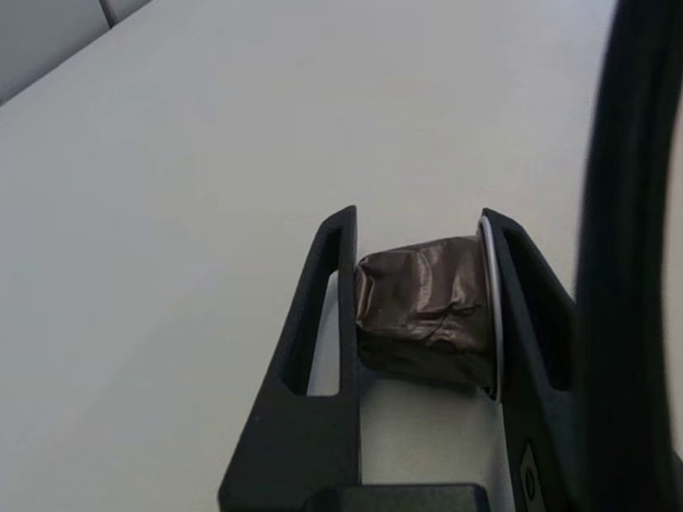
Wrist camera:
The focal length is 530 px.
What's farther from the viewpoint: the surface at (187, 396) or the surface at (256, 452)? the surface at (187, 396)
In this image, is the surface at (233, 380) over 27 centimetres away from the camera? nope
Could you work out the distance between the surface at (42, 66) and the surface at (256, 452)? 18.8 centimetres
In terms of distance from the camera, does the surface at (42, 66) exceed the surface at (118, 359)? yep
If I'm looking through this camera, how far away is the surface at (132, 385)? 12.3 centimetres
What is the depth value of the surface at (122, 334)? 13.1 centimetres
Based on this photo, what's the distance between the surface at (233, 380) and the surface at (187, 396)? 1.0 centimetres
